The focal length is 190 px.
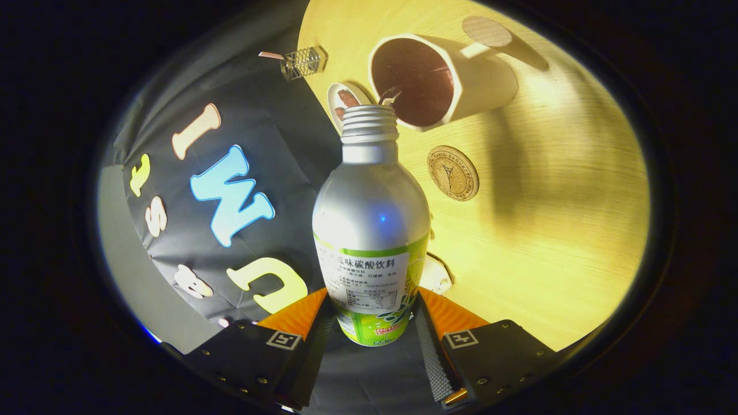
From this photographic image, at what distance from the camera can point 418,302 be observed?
115mm

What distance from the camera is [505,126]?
0.151 metres

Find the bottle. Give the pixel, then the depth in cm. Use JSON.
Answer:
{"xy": [372, 230], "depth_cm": 7.6}

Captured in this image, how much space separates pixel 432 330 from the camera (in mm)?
75

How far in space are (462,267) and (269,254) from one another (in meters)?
0.656

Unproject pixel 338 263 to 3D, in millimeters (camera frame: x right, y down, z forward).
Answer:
(-14, 30, 85)

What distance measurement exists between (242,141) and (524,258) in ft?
2.937

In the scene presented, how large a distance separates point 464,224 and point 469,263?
135mm

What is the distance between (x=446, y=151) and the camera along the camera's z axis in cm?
25.2

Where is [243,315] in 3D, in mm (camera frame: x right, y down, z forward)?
(-629, 596, 625)

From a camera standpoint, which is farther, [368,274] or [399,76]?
[399,76]

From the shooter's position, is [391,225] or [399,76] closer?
[391,225]

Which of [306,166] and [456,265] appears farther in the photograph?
[306,166]

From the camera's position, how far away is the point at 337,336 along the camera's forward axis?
2.423 feet

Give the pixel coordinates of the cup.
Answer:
(444, 80)

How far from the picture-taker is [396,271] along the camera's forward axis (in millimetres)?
84

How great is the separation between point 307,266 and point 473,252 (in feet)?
1.907

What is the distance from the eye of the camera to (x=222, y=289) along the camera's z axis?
59.2 centimetres

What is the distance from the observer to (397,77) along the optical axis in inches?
5.35
